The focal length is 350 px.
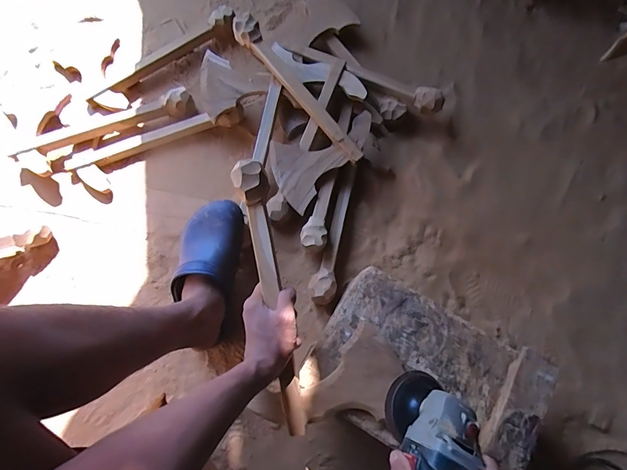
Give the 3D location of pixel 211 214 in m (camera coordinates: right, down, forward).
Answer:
(-0.179, -0.036, 0.616)

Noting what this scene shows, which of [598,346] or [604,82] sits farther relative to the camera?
[604,82]

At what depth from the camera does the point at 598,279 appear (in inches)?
28.57

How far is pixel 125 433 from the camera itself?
0.300 meters

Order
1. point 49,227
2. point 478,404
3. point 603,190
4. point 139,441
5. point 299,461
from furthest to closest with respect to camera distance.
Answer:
point 603,190 → point 49,227 → point 299,461 → point 478,404 → point 139,441

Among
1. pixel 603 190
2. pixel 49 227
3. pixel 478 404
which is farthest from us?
pixel 603 190

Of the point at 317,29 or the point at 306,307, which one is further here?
the point at 317,29

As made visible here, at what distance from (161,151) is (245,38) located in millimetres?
294

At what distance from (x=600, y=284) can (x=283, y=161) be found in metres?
0.699

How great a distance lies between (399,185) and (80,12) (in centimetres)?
85.4

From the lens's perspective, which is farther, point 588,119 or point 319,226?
point 588,119

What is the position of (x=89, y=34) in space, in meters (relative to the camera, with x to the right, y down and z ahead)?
(-0.515, -0.461, 0.806)

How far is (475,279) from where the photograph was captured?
0.727m

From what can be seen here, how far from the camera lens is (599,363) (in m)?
0.679

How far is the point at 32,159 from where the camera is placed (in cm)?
72.6

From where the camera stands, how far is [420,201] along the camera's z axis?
76.2 centimetres

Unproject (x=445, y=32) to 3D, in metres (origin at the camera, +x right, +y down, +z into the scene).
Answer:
(0.324, -0.499, 0.861)

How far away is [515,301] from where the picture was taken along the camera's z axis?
0.719 meters

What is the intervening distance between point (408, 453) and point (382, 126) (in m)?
0.634

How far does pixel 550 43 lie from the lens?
865mm

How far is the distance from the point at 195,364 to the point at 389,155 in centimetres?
58.8

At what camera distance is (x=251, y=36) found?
2.321 feet

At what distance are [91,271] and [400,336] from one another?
2.026 ft
